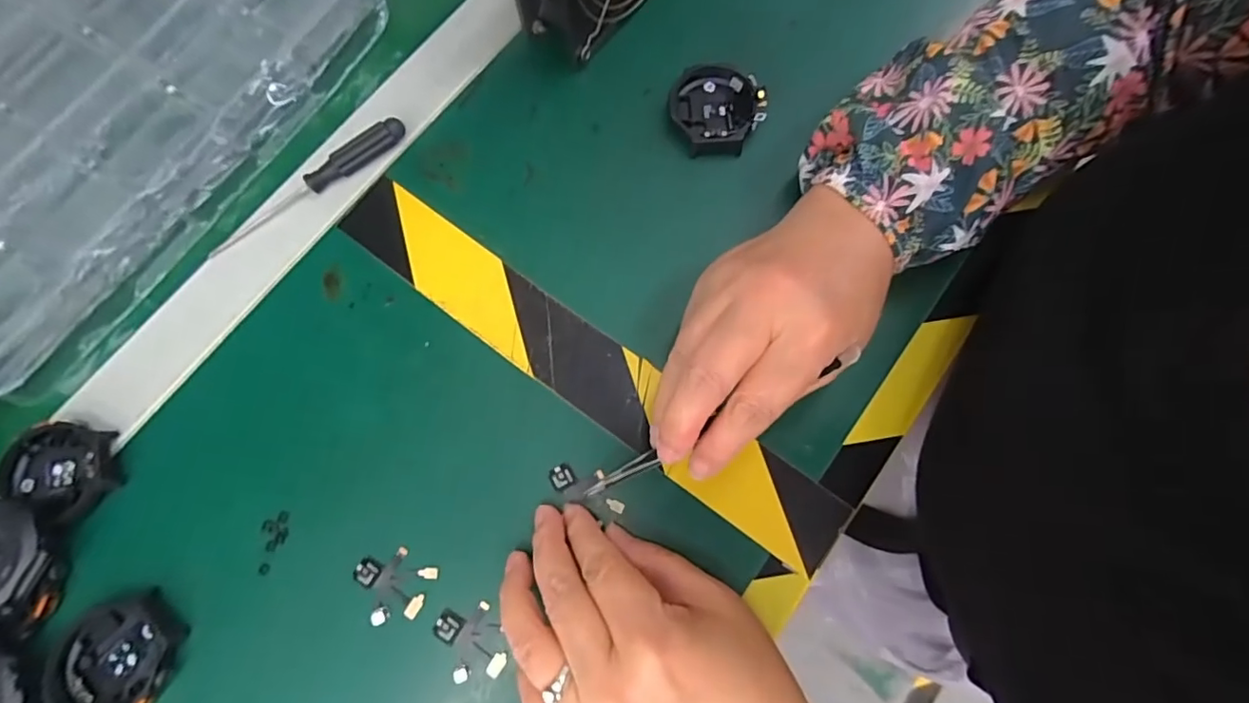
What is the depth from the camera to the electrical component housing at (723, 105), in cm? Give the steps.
Edge pixels: (667, 110), (766, 110)
True span parallel to the image plane ≈ 5.6 cm
Span in the image = 766 - 667 = 99 px
Focal length ≈ 560 px
Depth = focal length · true span / span in the image = 560 · 5.6 / 99 = 31.7 cm
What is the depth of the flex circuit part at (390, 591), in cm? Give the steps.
Edge pixels: (353, 575), (439, 575)
True span parallel to the image plane ≈ 3.9 cm
Span in the image = 439 - 353 = 86 px
Depth = focal length · true span / span in the image = 560 · 3.9 / 86 = 25.4 cm
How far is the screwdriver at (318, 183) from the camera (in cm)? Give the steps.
Edge pixels: (211, 252), (403, 123)
True span parallel to the image plane ≈ 12.6 cm
Span in the image = √((403 - 211)² + (252 - 123)²) = 231 px
Depth = focal length · true span / span in the image = 560 · 12.6 / 231 = 30.5 cm
